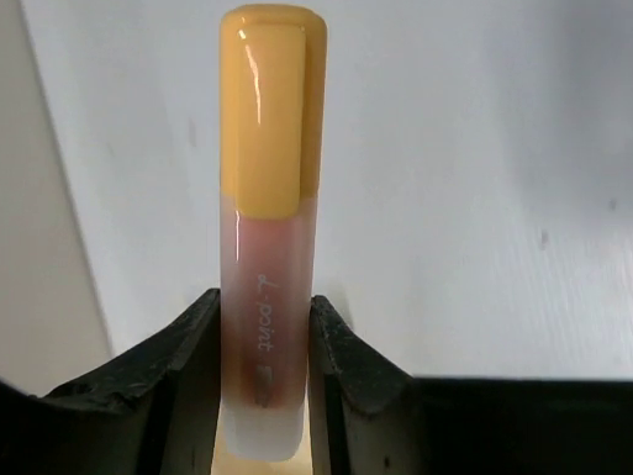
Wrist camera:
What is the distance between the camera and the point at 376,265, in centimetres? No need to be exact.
~38 centimetres

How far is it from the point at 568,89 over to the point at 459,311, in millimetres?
~154 millimetres

